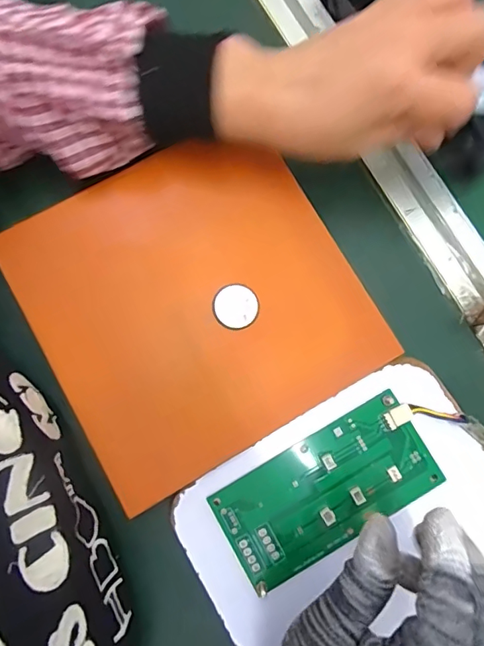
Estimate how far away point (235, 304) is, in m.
0.307
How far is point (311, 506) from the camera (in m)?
0.290
